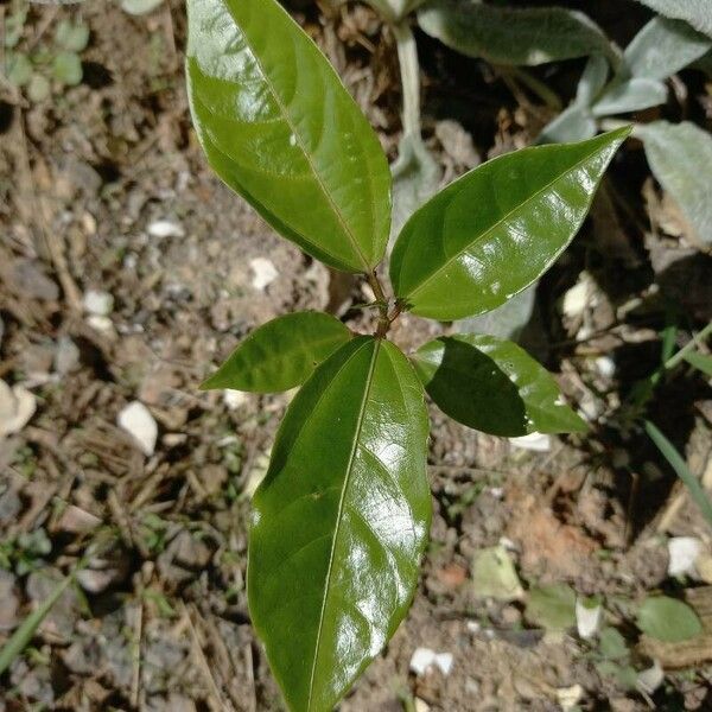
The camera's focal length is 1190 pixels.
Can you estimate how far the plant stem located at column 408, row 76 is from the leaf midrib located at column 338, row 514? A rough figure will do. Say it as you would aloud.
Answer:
nineteen centimetres
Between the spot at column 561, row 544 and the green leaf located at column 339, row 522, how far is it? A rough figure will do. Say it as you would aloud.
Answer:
nineteen centimetres
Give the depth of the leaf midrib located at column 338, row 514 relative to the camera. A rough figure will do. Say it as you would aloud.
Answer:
thirty centimetres
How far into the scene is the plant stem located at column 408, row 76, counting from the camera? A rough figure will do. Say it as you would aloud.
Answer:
forty-three centimetres
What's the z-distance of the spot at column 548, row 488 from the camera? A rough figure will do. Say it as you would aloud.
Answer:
forty-seven centimetres
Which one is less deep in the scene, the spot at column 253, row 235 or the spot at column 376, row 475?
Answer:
the spot at column 376, row 475
